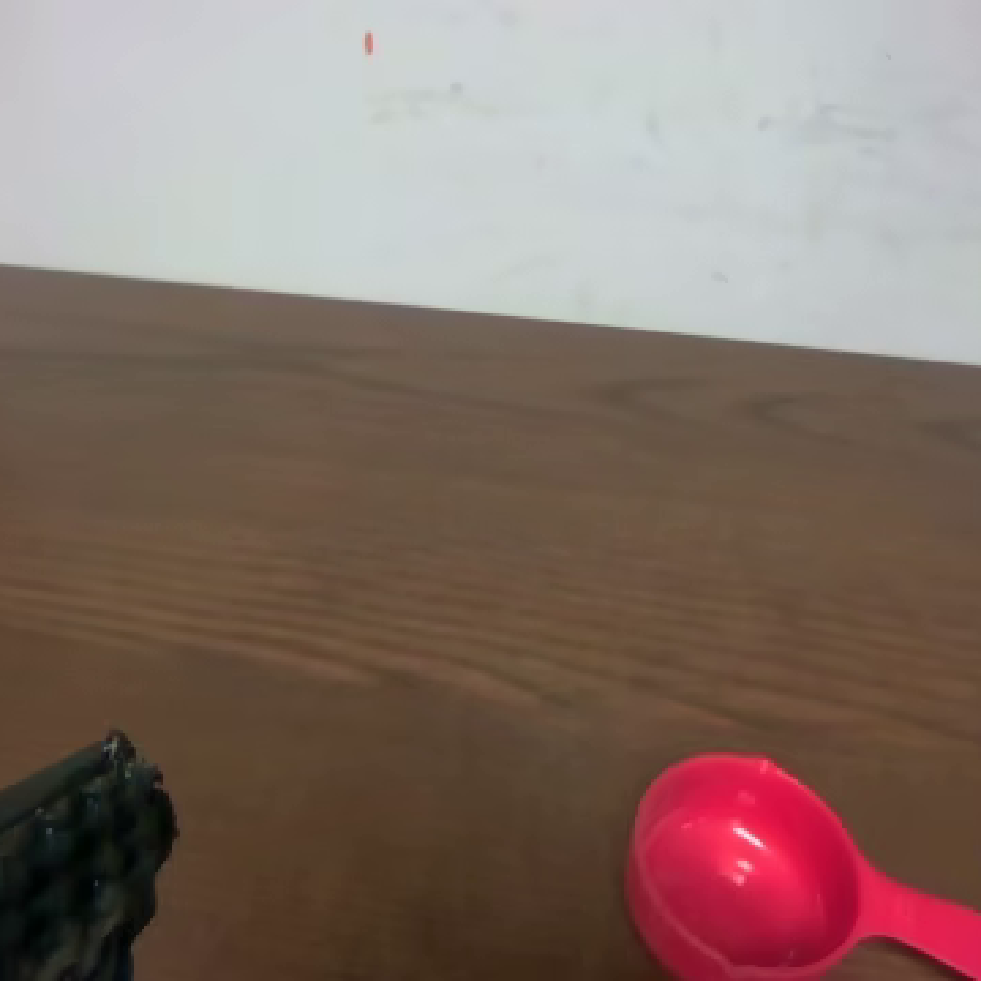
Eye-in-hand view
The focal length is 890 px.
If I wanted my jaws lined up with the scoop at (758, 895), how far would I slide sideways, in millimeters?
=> 50 millimeters right
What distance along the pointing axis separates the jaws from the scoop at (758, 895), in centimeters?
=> 10.4 centimeters
